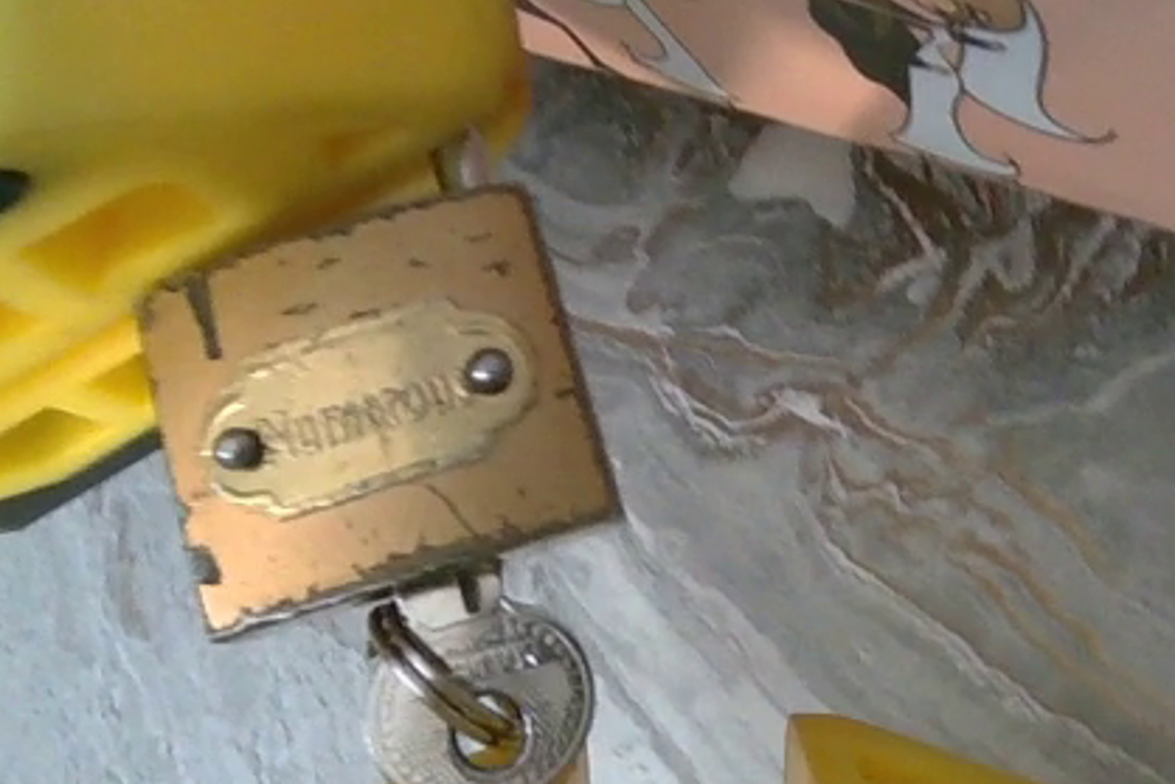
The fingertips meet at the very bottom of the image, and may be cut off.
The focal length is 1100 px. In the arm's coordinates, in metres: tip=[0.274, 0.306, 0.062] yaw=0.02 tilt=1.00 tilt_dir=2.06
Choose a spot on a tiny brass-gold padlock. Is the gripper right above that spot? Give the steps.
Tiny brass-gold padlock: pixel (369, 386)
Where the gripper would land: (688, 776)
Error right in the picture ≈ 0.000 m
Error up in the picture ≈ 0.024 m
Picture right, in the arm's axes = (cos(yaw), sin(yaw)) = (cos(0.02), sin(0.02)) = (1.000, 0.020)
Picture up, in the arm's axes = (-sin(yaw), cos(yaw)) = (-0.020, 1.000)
Move = error right × picture right + error up × picture up = 0.000 × (1.000, 0.020) + 0.024 × (-0.020, 1.000) = (0.000, 0.024) m
Target = tip + move = (0.274, 0.306) + (0.000, 0.024) = (0.274, 0.330) m
Distance to move = √(0.000² + 0.024²) = 0.024 m
Lined up (within 0.02 m)? 0.024 ≥ 0.02, so no
